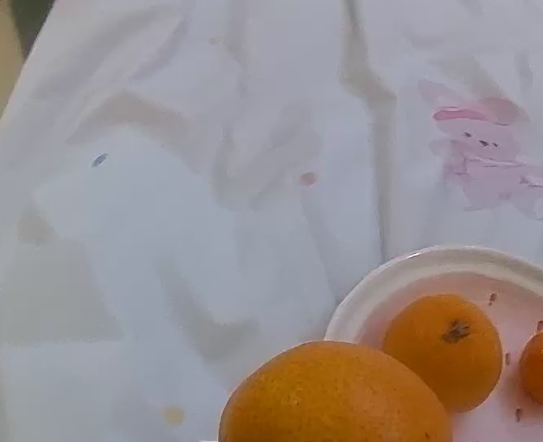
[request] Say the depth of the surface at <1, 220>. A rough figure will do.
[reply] ~12 inches
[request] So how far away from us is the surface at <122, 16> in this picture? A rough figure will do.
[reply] ~15 inches
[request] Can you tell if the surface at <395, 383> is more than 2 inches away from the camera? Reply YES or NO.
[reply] YES
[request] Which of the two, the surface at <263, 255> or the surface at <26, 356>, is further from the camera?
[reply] the surface at <263, 255>
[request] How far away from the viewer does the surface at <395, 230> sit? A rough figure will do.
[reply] ~12 inches
